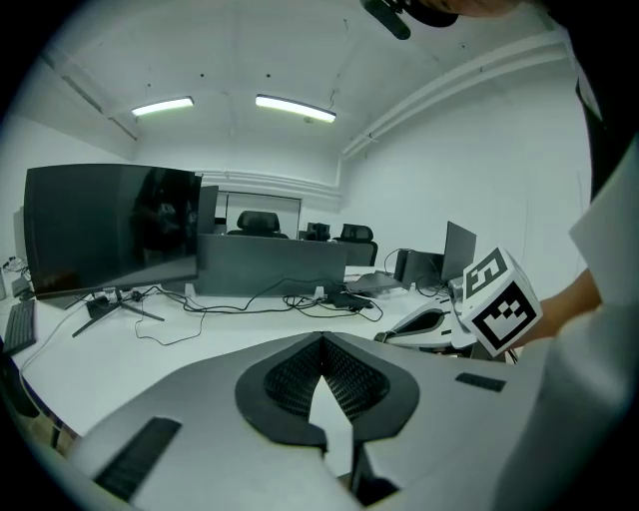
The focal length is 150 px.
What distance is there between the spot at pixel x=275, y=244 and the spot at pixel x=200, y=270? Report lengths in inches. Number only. 12.6
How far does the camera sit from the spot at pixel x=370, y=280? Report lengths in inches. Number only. 30.2
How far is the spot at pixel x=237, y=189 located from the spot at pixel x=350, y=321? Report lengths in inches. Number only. 146.2
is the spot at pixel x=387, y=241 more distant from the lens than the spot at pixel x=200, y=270 Yes.
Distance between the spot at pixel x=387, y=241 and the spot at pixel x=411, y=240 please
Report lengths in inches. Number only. 17.5
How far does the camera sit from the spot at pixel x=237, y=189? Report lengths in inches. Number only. 120.9
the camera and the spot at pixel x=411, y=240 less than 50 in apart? No.
